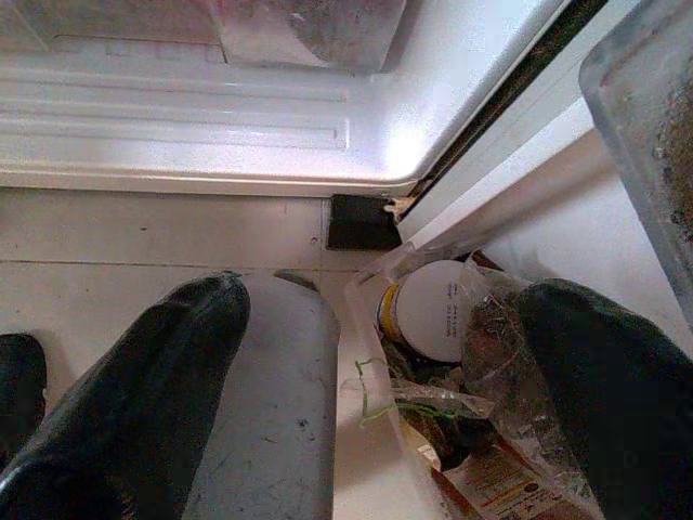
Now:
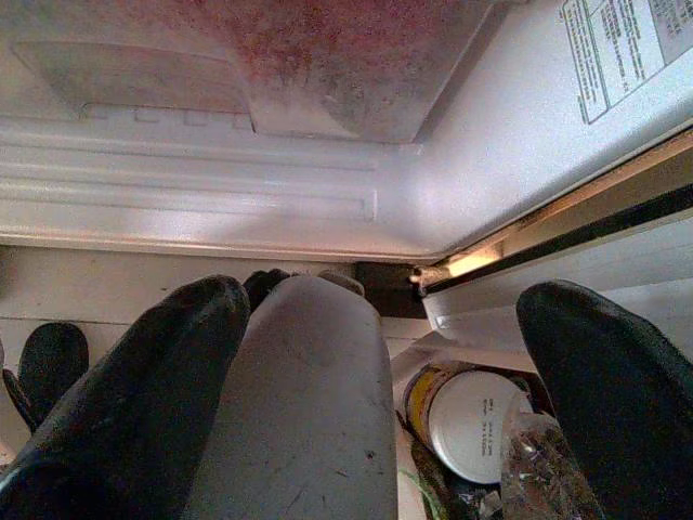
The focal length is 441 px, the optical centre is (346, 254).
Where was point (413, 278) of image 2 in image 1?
[387, 208]
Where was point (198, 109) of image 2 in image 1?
[171, 42]
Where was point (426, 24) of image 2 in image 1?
out of view
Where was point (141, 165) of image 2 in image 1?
[117, 97]
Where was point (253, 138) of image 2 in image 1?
[226, 69]
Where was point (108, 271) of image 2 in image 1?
[91, 216]
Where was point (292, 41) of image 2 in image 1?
out of view
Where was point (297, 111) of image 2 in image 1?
[266, 36]
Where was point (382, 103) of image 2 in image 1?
[347, 24]
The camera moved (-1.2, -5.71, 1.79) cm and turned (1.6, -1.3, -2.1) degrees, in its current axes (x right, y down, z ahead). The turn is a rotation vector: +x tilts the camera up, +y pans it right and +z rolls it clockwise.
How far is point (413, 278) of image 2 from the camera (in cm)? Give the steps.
Same point in image 1: (387, 208)
Lens distortion: small
Without the rotation = (387, 208) rotated by (-1.6, 1.3, 2.1) degrees = (398, 222)
Shift in y = 222 − 278 = -56 px
Pixels from centre = 222 − 254 = -32 px
Depth = (focal length × move down − pixels from centre × move ahead) / shift = (441 × (-5.71) − (-32) × 1.79) / (-56) = (-2518.11 − (-57.28)) / (-56) = -2460.83 / (-56) = 43.9 cm
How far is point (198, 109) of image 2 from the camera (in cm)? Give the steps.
Same point in image 1: (171, 42)
Lens distortion: small
Without the rotation = (171, 42) rotated by (-1.6, 1.3, 2.1) degrees = (192, 53)
Shift in y = 53 − 109 = -56 px
Pixels from centre = 53 − 254 = -201 px
Depth = (focal length × move down − pixels from centre × move ahead) / shift = (441 × (-5.71) − (-201) × 1.79) / (-56) = (-2518.11 − (-359.79)) / (-56) = -2158.32 / (-56) = 38.5 cm
